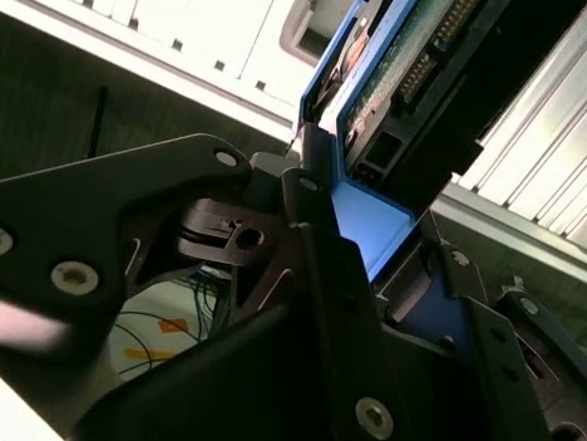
- The point at (300, 256) or the point at (24, 395): which one is nearer the camera?
= point at (24, 395)
- The point at (222, 199) or the point at (111, 299): which one is nearer the camera?
= point at (111, 299)
- The point at (547, 29) or the point at (53, 54): which one is nearer the camera?
= point at (547, 29)
- Is distance camera to the point at (13, 48) smaller than 870 millimeters? Yes or no?
= No.
- Work out how far the point at (547, 29) is from the point at (53, 54). Report lengths in mm. Digits only.
= 1401
- dist the point at (24, 395) to the point at (222, 199), in mm? Digits only.
= 53
- Could you work out the distance between the point at (300, 256) and the point at (111, 299), in mm? Digits only.
= 35
